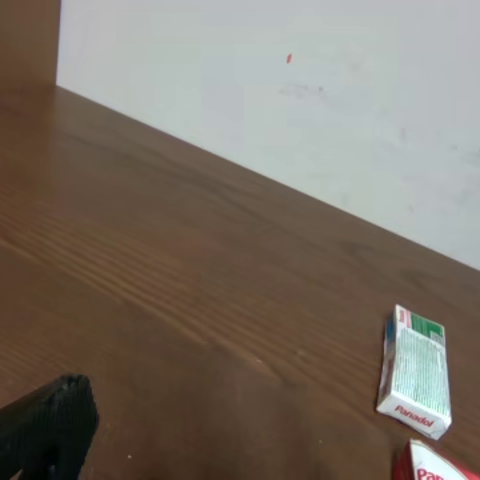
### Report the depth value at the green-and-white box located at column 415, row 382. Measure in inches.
Roughly 12.9 in

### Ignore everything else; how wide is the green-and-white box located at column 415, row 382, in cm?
Roughly 5.2 cm

